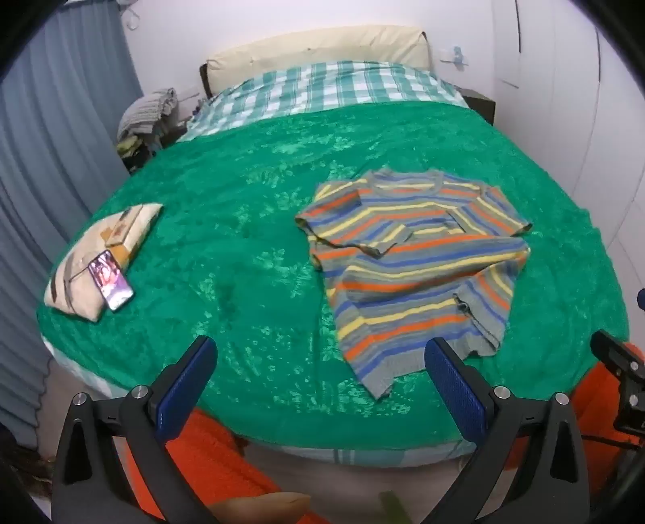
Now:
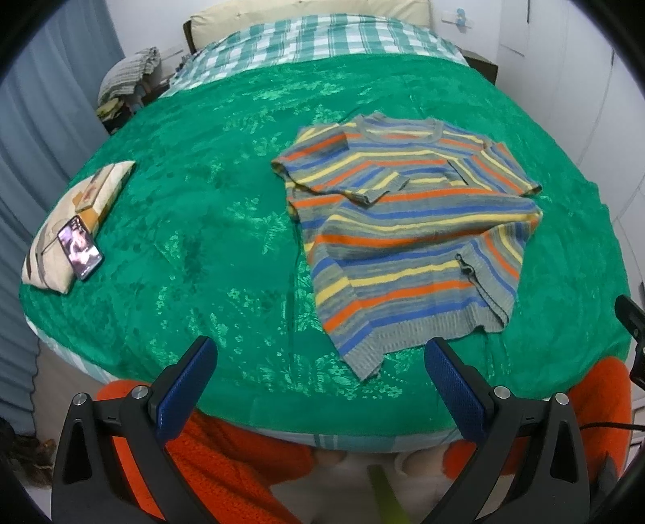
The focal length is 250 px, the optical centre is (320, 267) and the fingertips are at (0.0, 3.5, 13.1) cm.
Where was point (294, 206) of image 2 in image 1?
[317, 258]
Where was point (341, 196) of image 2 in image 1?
[356, 249]
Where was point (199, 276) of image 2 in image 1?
[234, 315]
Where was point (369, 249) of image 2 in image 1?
[381, 293]
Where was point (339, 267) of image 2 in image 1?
[356, 308]
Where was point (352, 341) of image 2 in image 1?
[368, 367]
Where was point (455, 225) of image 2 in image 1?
[453, 268]
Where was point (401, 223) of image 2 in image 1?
[407, 270]
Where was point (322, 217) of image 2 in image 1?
[341, 267]
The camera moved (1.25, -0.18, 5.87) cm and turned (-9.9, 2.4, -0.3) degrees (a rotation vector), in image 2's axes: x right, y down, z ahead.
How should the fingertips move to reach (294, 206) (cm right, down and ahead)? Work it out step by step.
Match in image 1: (317, 258)
Lens distortion: too large to triangulate
Depth by eye ≈ 29.1 cm
Right of the camera = (x - centre x) * depth / focal length = (294 - 320) * 29.1 / 250 = -3.0 cm
Down from the camera = (y - centre y) * depth / focal length = (206 - 267) * 29.1 / 250 = -7.1 cm
From the fingertips = (right, down, depth) - fingertips = (-3.0, -7.1, 29.1) - (0.0, 3.5, 13.1) = (-3.0, -10.6, 16.0) cm
Is that point where the fingertips would close? no
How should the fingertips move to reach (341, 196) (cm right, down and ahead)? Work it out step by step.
Match in image 1: (356, 249)
Lens distortion: small
With the camera's turn undone = (356, 249) rotated by (9.9, -2.4, 0.3) degrees = (346, 205)
Disparity in y = 205 - 196 = 9 px, too small to triangulate
Depth by eye ≈ 31.3 cm
Right of the camera ≈ 2.7 cm
Down from the camera ≈ -9.1 cm
From the fingertips = (right, down, depth) - fingertips = (2.7, -9.1, 31.3) - (0.0, 3.5, 13.1) = (2.7, -12.6, 18.2) cm
Is that point where the fingertips would close? no
